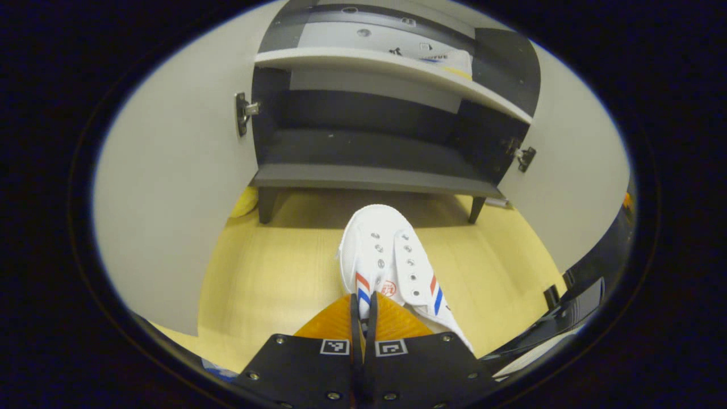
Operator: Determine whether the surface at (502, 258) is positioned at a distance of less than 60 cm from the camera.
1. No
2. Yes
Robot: 2
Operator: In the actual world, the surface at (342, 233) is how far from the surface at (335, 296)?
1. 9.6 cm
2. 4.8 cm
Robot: 1
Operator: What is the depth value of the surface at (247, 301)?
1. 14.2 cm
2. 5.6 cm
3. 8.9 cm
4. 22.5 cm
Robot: 1
